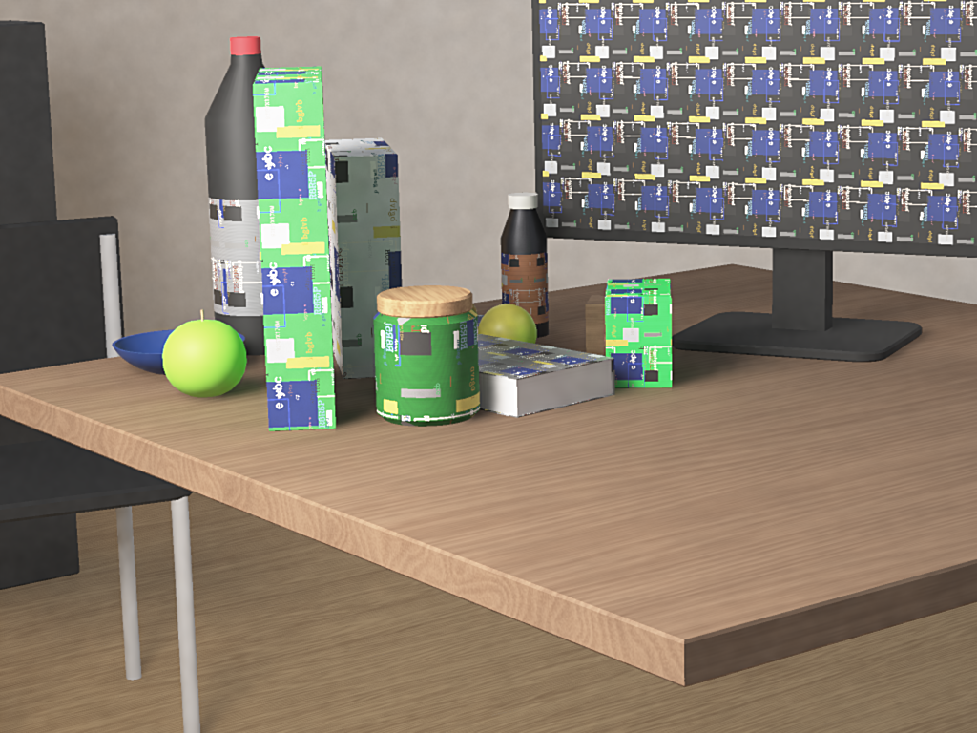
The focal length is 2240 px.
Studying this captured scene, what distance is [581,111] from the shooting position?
2.283 metres

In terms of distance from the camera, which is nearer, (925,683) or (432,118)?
(925,683)

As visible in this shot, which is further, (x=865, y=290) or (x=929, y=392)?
(x=865, y=290)

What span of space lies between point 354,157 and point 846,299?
2.159 feet

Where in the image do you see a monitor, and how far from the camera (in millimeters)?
(762, 144), 2205 millimeters

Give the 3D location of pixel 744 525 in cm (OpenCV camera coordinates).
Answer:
(18.1, 11.2, 158.0)

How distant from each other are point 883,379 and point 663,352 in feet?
0.670

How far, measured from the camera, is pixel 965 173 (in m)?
2.121

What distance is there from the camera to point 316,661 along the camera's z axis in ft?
13.682

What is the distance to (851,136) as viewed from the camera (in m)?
2.163

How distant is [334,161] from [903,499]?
2.240 feet

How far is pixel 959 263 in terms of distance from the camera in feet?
17.054

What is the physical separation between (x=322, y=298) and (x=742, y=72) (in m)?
0.554

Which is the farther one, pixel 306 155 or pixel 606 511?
pixel 306 155

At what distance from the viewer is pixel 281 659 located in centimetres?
419.1

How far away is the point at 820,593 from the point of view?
1422 mm

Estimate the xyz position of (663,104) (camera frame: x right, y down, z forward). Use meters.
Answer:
(0.175, -0.262, 2.243)

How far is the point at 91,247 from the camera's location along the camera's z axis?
3.938 m
